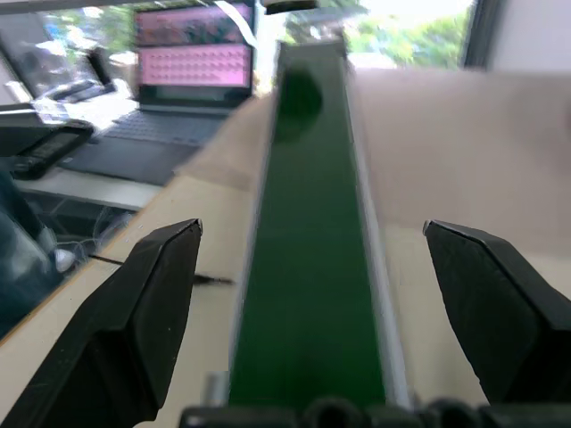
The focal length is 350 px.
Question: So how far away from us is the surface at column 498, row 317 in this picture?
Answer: 71 millimeters

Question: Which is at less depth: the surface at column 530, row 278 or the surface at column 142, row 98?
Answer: The surface at column 530, row 278

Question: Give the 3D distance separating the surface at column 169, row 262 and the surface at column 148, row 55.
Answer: 807 millimeters

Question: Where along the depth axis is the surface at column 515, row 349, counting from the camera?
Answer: 66 millimeters

